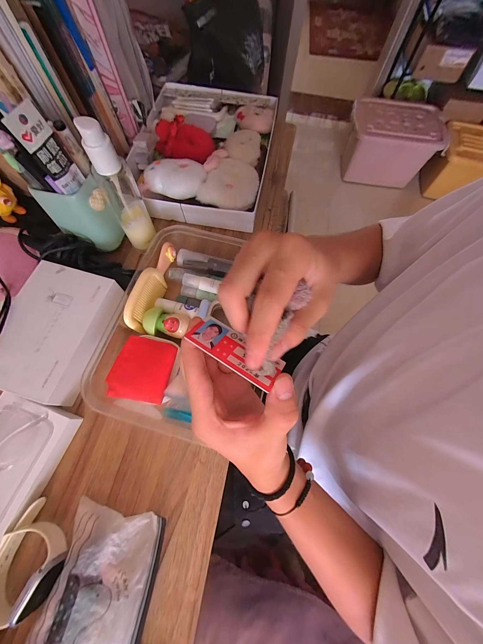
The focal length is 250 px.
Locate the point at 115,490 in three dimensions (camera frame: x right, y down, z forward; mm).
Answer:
(-143, 190, 280)

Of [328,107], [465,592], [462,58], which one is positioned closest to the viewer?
[465,592]

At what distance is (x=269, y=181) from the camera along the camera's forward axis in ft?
1.504

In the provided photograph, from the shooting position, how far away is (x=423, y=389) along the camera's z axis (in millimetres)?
198

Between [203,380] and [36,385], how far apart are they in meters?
0.219

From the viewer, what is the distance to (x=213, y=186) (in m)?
0.376

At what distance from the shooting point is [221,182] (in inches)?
14.75

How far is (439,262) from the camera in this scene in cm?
24.6

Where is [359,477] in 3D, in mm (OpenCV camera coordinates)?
(124, 163, 261)

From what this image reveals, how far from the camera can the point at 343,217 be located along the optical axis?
1.465 metres

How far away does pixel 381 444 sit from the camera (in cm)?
22.7

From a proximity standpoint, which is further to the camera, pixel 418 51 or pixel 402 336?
pixel 418 51

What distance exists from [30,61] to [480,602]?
576mm

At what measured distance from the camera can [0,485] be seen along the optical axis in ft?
0.843

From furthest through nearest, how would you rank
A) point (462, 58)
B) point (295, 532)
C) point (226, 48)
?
point (462, 58) → point (226, 48) → point (295, 532)

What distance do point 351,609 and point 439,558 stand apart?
0.142 metres

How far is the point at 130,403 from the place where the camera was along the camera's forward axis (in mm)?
293

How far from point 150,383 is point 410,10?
89.88 inches

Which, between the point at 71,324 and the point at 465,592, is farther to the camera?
the point at 71,324

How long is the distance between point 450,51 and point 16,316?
2038 millimetres

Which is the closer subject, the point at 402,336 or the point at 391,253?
the point at 402,336

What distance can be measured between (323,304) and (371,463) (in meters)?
0.170

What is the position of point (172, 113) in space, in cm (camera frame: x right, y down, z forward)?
(-12.8, -38.5, 45.8)
